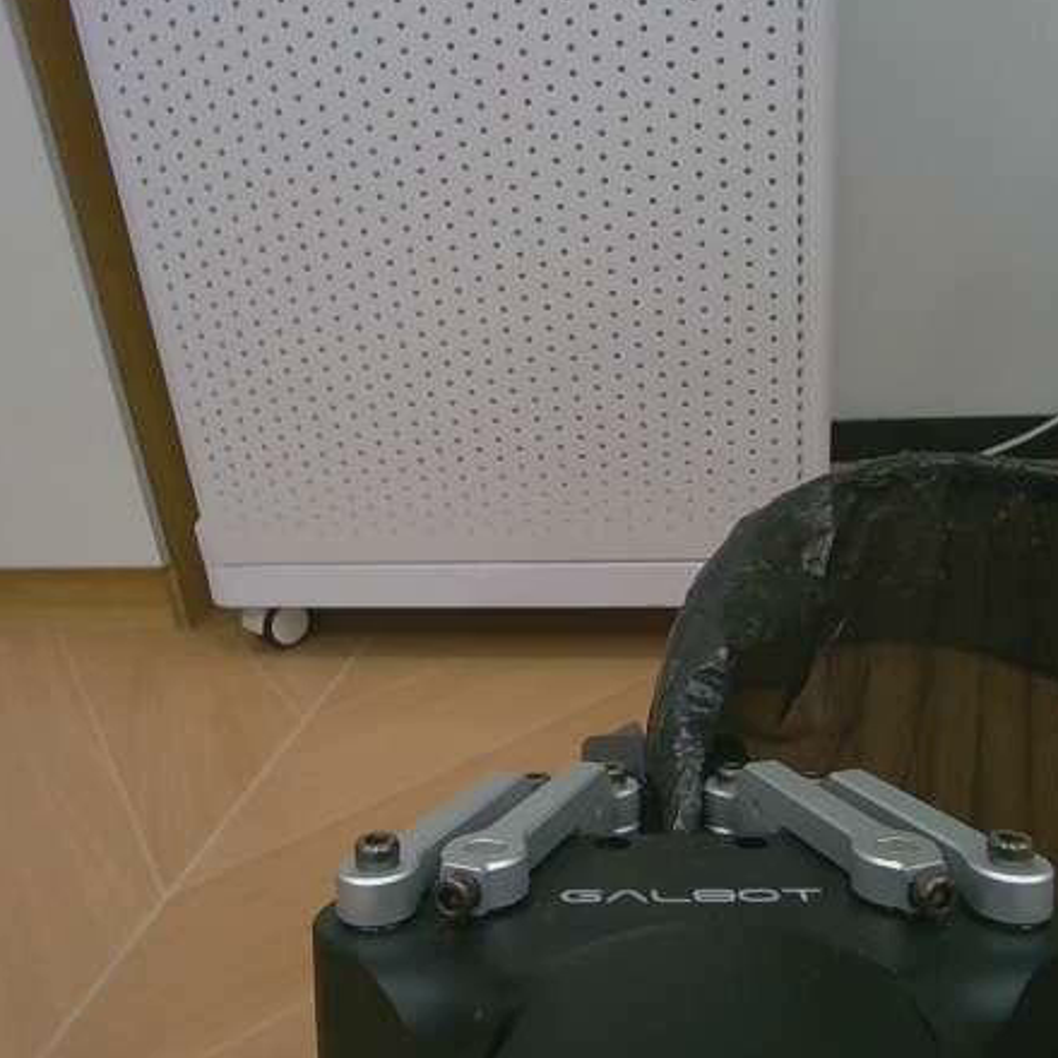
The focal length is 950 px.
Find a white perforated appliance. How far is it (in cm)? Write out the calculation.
Position in the image: (477, 207)
Opposite edges: (143, 276), (825, 276)
Span in the image = 825 - 143 = 682 px
Actual span: about 53.3 cm
Depth = focal length * actual span / span in the image = 950 * 53.3 / 682 = 74.2 cm
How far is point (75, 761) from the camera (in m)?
0.747
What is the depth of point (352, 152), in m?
0.691
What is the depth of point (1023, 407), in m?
1.206
